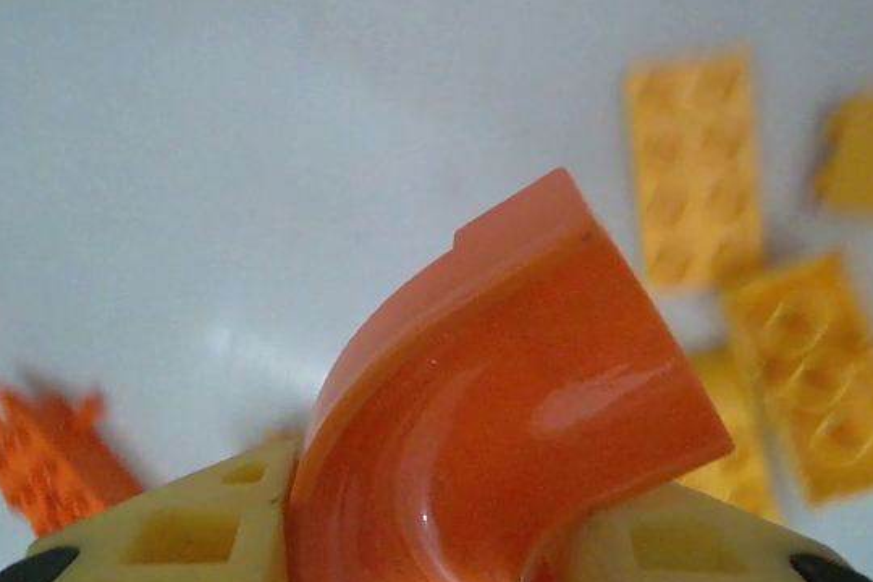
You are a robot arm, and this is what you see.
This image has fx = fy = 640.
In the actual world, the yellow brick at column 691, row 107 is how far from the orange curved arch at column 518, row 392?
13.2cm

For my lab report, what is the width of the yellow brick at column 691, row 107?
3.1cm

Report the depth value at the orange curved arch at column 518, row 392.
6.9cm

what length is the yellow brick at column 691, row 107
6.2cm

